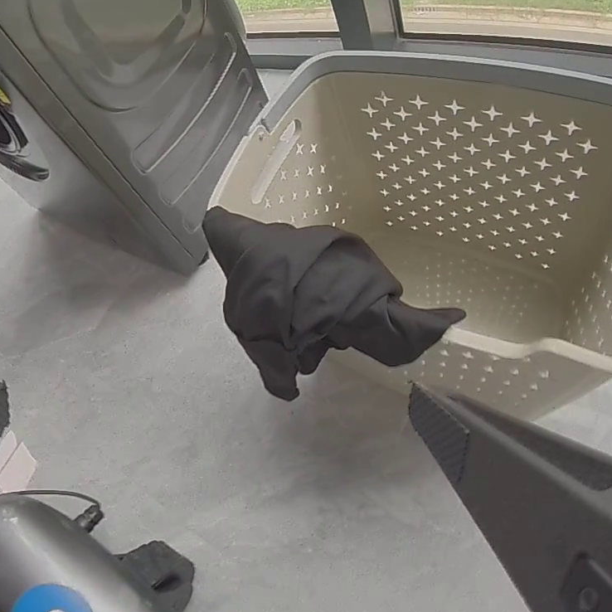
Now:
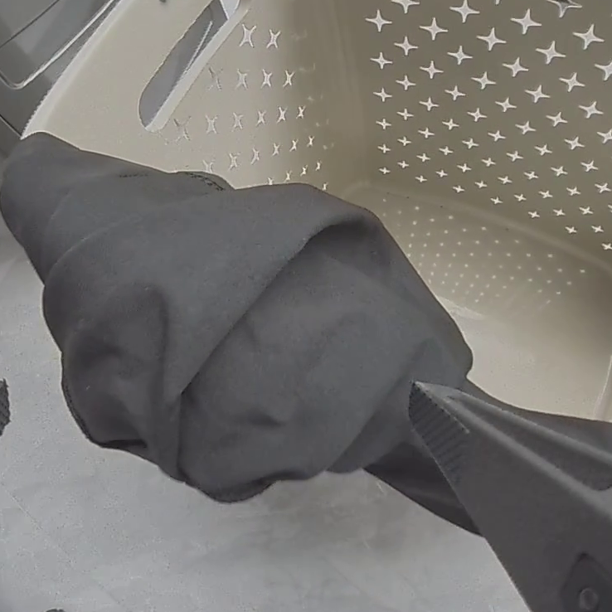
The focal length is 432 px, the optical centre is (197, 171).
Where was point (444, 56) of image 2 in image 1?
[414, 152]
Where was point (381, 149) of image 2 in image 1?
[385, 209]
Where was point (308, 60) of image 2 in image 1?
[332, 157]
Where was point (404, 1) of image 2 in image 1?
[387, 124]
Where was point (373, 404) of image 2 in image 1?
[355, 292]
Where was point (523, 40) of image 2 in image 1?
[455, 143]
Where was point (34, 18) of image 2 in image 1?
[156, 128]
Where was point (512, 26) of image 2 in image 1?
[448, 136]
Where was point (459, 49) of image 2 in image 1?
[421, 148]
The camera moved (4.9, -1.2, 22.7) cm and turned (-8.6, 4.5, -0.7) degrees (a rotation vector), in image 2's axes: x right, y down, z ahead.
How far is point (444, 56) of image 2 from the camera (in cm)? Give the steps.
Same point in image 1: (414, 152)
Lens distortion: too large to triangulate
Estimated depth ~ 28.2 cm
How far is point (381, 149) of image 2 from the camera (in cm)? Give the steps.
Same point in image 1: (385, 209)
Lens distortion: too large to triangulate
Estimated depth ~ 41.1 cm
